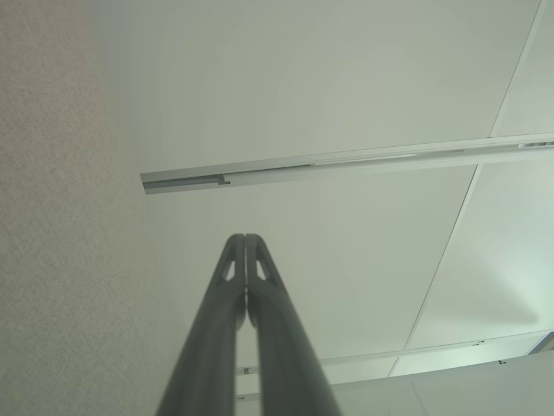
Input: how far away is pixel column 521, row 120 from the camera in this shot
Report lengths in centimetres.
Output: 81.6
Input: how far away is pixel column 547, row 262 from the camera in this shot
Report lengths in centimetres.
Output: 108.4
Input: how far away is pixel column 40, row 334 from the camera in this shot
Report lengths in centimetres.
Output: 18.2
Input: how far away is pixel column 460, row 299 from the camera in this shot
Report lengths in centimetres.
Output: 112.6
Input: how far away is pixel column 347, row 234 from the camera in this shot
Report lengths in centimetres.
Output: 93.6
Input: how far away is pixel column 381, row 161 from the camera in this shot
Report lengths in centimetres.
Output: 84.0
